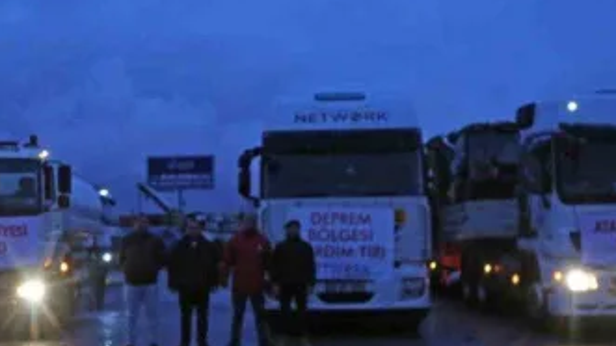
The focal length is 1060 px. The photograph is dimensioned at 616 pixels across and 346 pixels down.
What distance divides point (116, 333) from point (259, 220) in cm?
328

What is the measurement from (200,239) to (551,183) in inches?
210

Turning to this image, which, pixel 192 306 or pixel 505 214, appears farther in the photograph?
pixel 505 214

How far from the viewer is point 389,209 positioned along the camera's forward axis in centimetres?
1473

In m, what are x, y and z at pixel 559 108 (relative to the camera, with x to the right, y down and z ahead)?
(3.77, -0.95, 16.42)

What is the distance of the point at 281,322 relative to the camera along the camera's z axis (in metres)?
14.8

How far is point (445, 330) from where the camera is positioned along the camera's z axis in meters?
16.8

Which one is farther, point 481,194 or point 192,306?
point 481,194

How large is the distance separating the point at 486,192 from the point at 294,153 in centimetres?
599

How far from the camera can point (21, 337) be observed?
15437mm

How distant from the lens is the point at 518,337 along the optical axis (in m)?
15.5

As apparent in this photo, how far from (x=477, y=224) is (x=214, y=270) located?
27.0ft

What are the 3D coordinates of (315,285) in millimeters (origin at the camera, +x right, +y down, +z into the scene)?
(102, 1577, 14817)

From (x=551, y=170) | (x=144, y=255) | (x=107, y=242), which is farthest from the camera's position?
(x=107, y=242)

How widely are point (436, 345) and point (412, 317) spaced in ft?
4.06

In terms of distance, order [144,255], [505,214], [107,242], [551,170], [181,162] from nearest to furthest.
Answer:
1. [144,255]
2. [551,170]
3. [505,214]
4. [107,242]
5. [181,162]

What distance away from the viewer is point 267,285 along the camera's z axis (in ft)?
47.2

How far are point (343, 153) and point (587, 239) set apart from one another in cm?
354

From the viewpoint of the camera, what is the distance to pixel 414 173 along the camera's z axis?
15157 mm

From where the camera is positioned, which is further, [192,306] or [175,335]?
[175,335]

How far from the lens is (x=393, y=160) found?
1520cm

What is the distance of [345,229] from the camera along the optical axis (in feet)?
48.1

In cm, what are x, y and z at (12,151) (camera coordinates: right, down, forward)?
(-444, -33, 1569)
